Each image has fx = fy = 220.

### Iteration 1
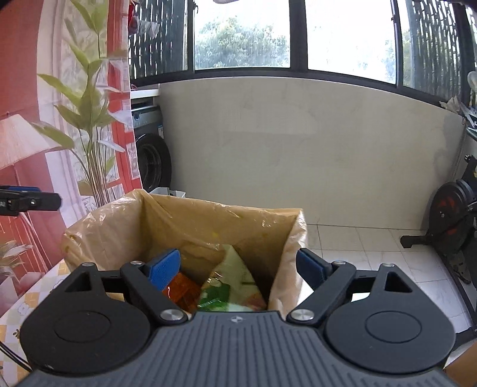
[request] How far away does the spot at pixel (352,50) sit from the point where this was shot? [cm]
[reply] I'd estimate 108.9 cm.
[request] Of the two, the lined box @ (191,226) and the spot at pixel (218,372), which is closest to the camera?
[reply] The spot at pixel (218,372) is the nearer one.
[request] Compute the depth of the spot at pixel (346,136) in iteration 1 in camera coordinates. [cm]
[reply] It's roughly 122.0 cm from the lens.
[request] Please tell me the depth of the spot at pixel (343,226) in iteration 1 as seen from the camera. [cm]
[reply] Close to 148.3 cm.

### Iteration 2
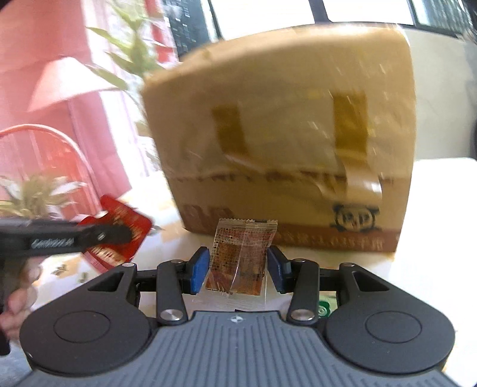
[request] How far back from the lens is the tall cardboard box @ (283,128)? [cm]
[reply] 18.3 cm, roughly.
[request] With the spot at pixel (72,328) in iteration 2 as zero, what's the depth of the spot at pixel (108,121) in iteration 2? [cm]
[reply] The spot at pixel (108,121) in iteration 2 is 48.7 cm farther back.
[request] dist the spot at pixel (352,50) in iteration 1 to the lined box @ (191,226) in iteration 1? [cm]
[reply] I'd say 151.2 cm.
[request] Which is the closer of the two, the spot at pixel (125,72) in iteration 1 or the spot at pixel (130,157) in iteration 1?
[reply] Pretty sure it's the spot at pixel (125,72) in iteration 1.
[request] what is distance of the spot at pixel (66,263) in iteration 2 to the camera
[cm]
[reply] Maybe 31.5 cm.
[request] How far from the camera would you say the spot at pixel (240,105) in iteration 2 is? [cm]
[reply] Maybe 18.8 cm.
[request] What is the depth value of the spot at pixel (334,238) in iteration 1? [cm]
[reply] Roughly 137.6 cm.
